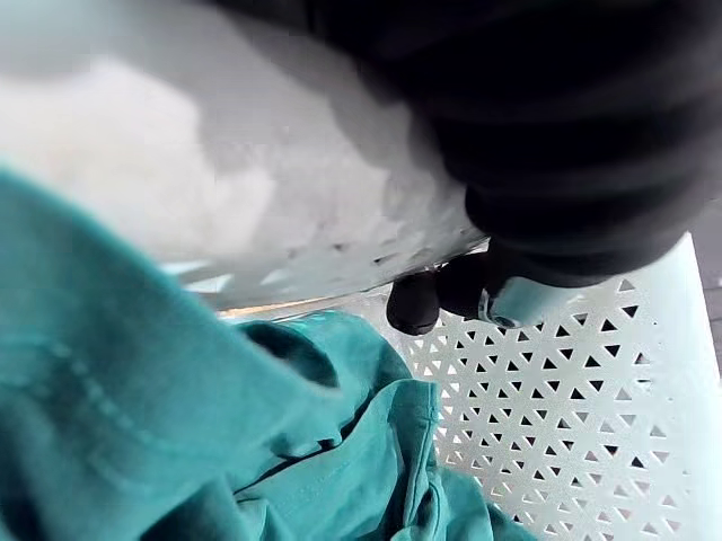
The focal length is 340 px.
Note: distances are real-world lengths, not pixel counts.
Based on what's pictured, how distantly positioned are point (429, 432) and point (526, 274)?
0.337 feet

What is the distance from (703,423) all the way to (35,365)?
0.231 metres

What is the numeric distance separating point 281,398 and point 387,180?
5.4 centimetres

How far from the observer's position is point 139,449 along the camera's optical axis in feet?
0.204

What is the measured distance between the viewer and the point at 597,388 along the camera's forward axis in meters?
0.172

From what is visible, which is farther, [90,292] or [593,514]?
[593,514]

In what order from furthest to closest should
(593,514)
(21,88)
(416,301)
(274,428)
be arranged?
(593,514) → (416,301) → (274,428) → (21,88)

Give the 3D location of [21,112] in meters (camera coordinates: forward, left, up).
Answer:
(0.039, 0.041, 0.020)

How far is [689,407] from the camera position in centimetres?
15.0

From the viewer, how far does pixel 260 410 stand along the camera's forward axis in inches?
2.96

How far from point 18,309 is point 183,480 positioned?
0.154ft

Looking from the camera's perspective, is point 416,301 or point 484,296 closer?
point 484,296

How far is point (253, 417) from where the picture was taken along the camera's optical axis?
75 millimetres

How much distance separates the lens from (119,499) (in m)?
0.062

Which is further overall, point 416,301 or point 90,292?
point 416,301

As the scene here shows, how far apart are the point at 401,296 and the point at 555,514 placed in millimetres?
173

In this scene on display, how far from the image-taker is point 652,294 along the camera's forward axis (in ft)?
0.518

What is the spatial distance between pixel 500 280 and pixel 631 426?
0.134 meters

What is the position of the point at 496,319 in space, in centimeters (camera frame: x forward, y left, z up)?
(11.3, -4.2, -1.3)

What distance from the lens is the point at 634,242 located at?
0.209ft

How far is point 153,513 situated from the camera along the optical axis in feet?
0.221

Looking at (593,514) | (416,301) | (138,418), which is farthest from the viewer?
(593,514)

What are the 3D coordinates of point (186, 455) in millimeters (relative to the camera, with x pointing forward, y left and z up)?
(70, 38, -36)
